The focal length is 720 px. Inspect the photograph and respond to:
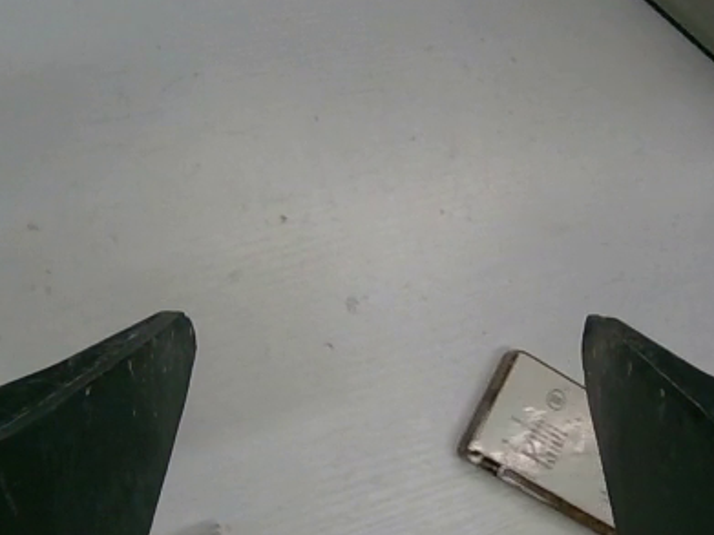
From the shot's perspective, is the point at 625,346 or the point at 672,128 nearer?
the point at 625,346

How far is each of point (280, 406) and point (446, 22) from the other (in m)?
0.186

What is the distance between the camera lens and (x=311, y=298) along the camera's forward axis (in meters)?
0.297

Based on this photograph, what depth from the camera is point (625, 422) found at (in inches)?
4.64

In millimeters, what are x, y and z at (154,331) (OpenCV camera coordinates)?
(-37, 12, 135)

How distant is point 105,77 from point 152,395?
19.9cm

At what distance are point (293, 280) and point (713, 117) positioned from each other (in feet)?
0.745

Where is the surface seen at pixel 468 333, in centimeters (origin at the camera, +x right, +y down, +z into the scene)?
(4.8, 2.8, 30.8)

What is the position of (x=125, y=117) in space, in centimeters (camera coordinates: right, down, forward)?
(-9.2, -6.0, 29.2)

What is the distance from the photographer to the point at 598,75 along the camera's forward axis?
0.337 metres

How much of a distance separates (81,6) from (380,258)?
0.521 ft

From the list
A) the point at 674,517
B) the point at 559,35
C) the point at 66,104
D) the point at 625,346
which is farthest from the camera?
the point at 559,35

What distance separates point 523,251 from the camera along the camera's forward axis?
0.318 metres

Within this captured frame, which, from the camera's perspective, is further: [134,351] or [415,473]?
[415,473]

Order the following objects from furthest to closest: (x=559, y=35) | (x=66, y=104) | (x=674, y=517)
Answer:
(x=559, y=35), (x=66, y=104), (x=674, y=517)

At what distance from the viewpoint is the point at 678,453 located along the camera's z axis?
9.4 centimetres

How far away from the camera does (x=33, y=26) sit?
0.290 metres

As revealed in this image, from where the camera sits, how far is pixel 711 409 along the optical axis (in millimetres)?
89

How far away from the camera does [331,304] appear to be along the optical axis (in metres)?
0.298

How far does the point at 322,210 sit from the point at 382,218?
2.6 centimetres

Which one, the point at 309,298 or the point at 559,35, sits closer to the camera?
the point at 309,298

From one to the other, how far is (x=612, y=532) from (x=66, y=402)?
26.4cm

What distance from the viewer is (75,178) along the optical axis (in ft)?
0.937
